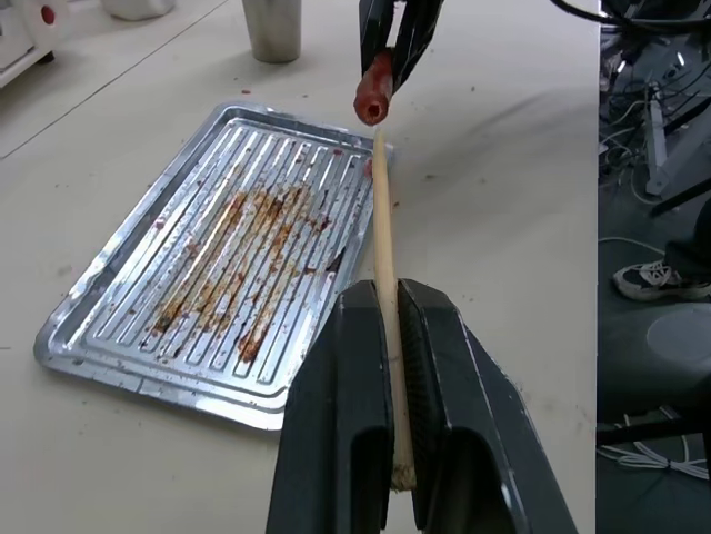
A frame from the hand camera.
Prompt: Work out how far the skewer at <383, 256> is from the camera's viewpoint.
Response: about 10.7 centimetres

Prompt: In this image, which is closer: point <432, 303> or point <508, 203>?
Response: point <432, 303>

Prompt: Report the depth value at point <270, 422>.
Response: about 19.4 centimetres

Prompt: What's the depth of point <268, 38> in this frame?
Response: about 39.5 centimetres

